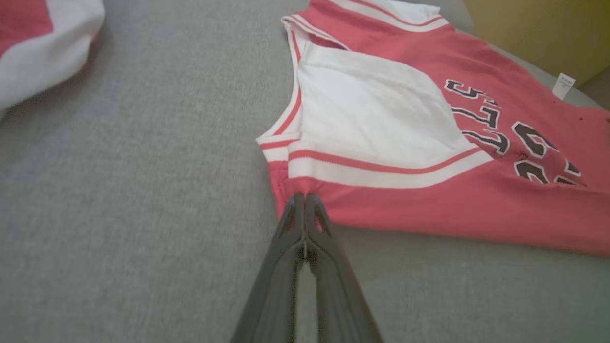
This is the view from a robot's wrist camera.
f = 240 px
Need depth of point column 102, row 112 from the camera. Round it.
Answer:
Somewhere near 13cm.
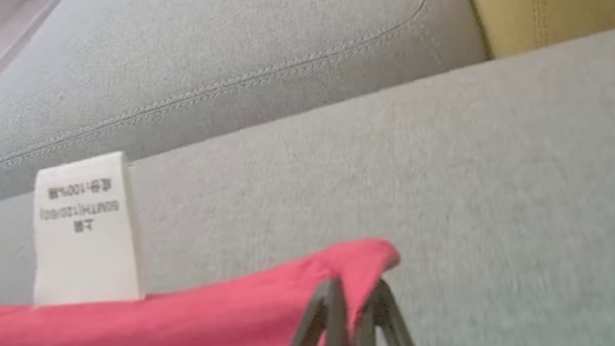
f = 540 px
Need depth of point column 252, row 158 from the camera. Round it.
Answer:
Somewhere near 29cm.
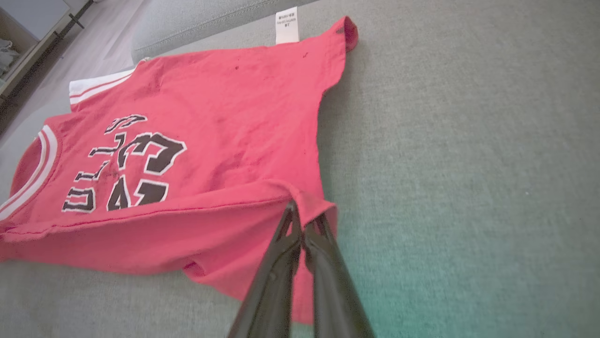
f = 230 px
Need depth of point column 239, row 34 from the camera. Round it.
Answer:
Somewhere near 30cm.
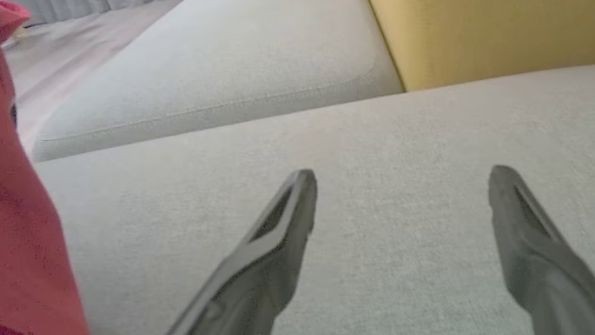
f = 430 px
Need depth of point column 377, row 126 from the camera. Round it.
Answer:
Somewhere near 39cm.
